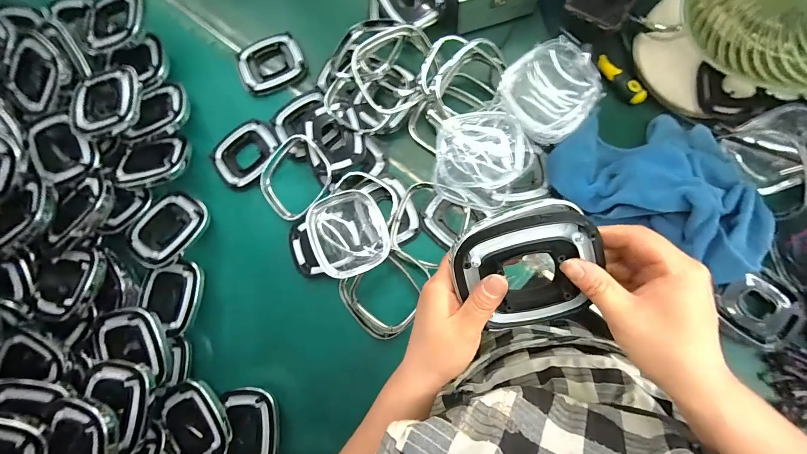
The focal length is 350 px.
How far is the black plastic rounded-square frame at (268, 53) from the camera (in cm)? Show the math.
Edges: (240, 77), (302, 52)
Real size: about 10.9 cm
Size in pixels = sqrt((302 - 240)^2 + (77 - 52)^2) = 67 px
Distance = focal length * real size / size in pixels = 350 * 10.9 / 67 = 56.9 cm
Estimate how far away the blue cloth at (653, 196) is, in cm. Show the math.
Edges: (557, 145), (767, 252)
Real size: about 31.1 cm
Size in pixels = sqrt((767 - 557)^2 + (252 - 145)^2) = 236 px
Distance = focal length * real size / size in pixels = 350 * 31.1 / 236 = 46.1 cm
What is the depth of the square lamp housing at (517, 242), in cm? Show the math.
Edges: (449, 261), (605, 261)
Real size: about 12.6 cm
Size in pixels = 605 - 449 = 156 px
Distance = focal length * real size / size in pixels = 350 * 12.6 / 156 = 28.3 cm
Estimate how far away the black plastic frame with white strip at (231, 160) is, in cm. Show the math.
Edges: (219, 176), (273, 133)
Real size: about 10.9 cm
Size in pixels = sqrt((273 - 219)^2 + (176 - 133)^2) = 69 px
Distance = focal length * real size / size in pixels = 350 * 10.9 / 69 = 55.3 cm
